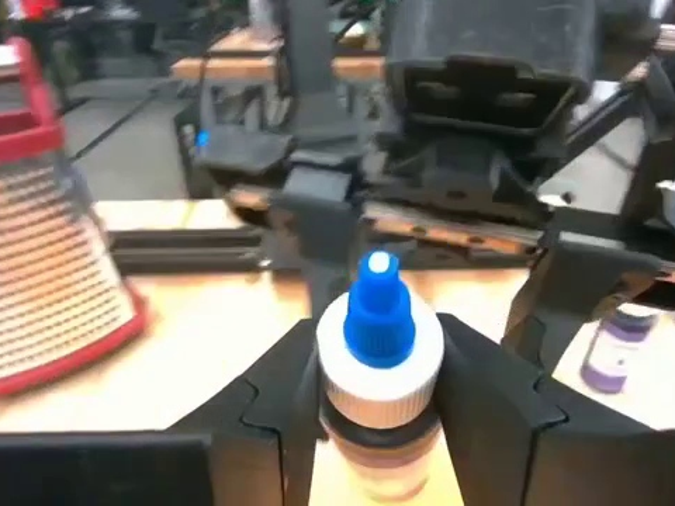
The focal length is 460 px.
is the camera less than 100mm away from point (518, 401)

Yes

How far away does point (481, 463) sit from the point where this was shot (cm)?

7.5cm.

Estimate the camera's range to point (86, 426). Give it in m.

0.360m, roughly.

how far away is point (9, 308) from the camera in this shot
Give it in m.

Point (9, 308) sits about 0.350m away.

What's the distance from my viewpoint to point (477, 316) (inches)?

Looks like 18.0in.

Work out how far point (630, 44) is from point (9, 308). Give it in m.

roughly 0.416m

